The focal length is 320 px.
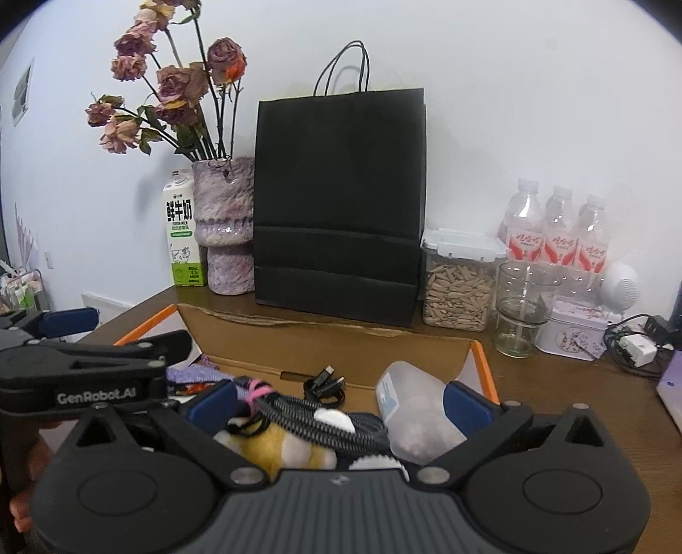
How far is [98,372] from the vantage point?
3.60 inches

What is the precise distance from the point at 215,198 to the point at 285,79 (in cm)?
25.7

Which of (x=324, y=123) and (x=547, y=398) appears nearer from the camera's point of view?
(x=547, y=398)

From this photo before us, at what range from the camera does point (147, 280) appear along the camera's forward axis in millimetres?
776

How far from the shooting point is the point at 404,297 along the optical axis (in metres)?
0.431

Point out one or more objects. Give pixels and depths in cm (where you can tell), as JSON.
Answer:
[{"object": "braided cable", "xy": [307, 420]}, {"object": "tin", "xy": [576, 328], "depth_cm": 34.4}, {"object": "coiled black USB cable", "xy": [326, 386]}, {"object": "translucent plastic container", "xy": [409, 409], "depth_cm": 20.3}, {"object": "yellow plush toy", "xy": [277, 448], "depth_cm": 15.3}]

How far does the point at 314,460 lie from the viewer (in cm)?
15.9

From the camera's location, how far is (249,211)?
48.7cm

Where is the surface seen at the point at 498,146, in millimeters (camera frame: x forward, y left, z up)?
(403, -243, 251)

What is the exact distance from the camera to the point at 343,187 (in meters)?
0.404

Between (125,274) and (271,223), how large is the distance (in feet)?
2.163

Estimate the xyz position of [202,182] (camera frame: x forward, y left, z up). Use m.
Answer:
(0.449, 0.225, 0.203)

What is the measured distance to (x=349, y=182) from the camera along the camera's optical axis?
39.9 cm

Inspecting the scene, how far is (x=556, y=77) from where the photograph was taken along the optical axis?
31.2 centimetres

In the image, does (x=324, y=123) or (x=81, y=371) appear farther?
(x=324, y=123)

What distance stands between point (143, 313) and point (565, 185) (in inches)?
28.87

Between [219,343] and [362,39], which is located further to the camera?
[362,39]

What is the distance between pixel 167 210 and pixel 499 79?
62.9 centimetres
